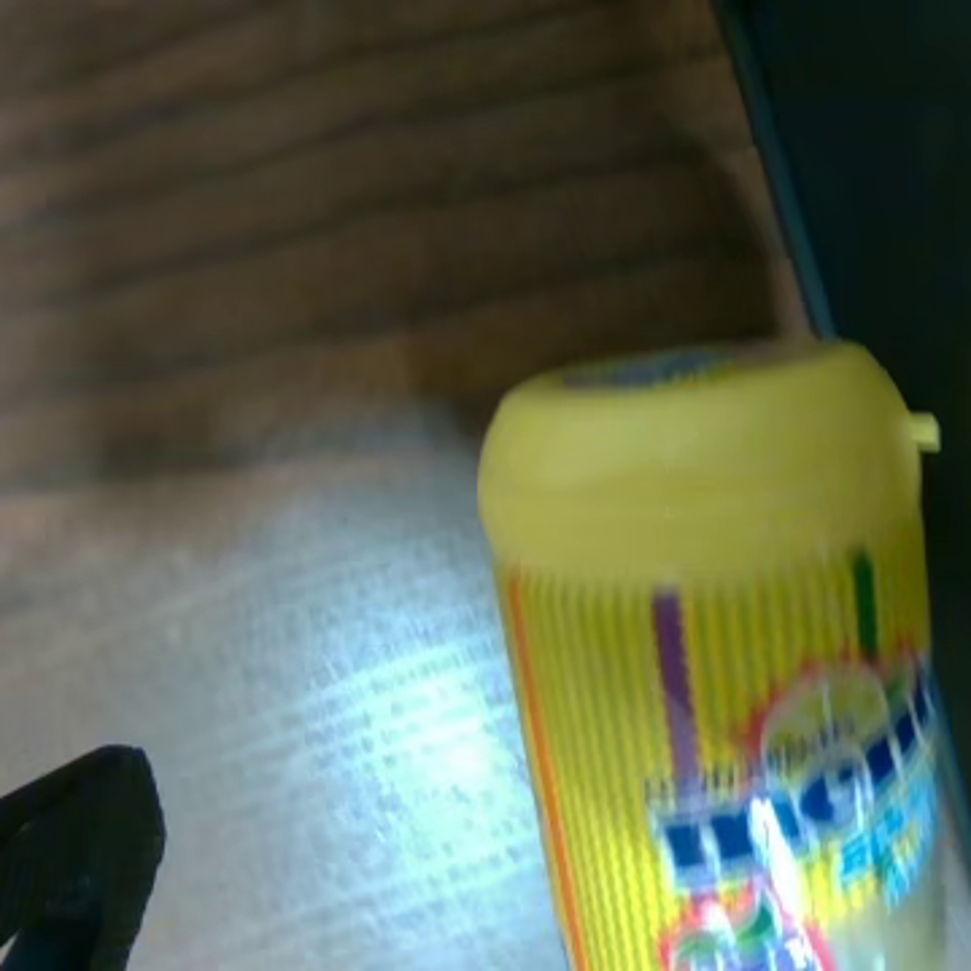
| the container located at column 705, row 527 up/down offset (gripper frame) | Up by 0.028 m. |
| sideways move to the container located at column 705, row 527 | Right by 0.015 m. |
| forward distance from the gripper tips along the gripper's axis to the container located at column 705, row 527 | 0.011 m. |
